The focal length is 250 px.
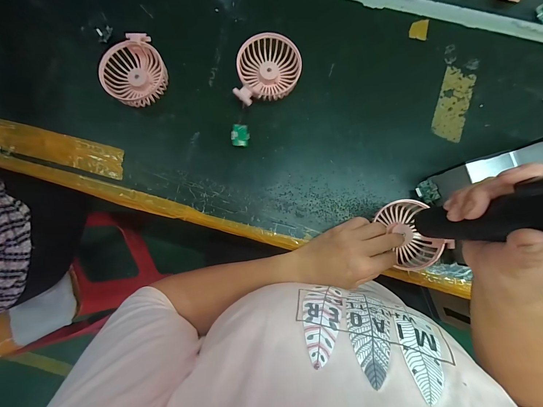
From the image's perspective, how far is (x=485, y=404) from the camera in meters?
0.197

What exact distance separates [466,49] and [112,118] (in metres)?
0.546

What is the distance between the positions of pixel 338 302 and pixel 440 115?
313mm

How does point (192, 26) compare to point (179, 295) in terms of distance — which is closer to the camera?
point (179, 295)

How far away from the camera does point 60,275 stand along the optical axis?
1.841 feet

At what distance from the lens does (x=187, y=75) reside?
1.265 feet

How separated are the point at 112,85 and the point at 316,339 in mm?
427

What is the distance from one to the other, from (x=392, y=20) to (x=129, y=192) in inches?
18.69

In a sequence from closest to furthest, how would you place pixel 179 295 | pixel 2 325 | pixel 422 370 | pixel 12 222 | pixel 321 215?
pixel 422 370
pixel 179 295
pixel 321 215
pixel 12 222
pixel 2 325

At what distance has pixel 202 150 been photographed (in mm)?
374

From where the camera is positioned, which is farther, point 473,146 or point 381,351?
point 473,146

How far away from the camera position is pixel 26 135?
1.227 ft

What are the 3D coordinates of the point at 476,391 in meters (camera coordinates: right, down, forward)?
(0.166, 0.152, 0.204)

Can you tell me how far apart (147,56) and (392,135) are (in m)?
0.382

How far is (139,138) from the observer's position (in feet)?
1.250

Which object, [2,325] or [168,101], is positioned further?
[2,325]

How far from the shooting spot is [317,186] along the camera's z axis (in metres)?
0.365

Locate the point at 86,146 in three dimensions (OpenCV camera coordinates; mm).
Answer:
(-275, -85, 375)

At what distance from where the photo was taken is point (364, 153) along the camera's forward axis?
14.50 inches

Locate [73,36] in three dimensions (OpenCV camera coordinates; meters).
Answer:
(-0.301, -0.254, 0.384)

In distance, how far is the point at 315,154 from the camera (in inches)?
14.57

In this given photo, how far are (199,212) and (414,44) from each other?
0.411 meters

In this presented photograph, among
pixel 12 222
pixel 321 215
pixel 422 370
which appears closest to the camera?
pixel 422 370
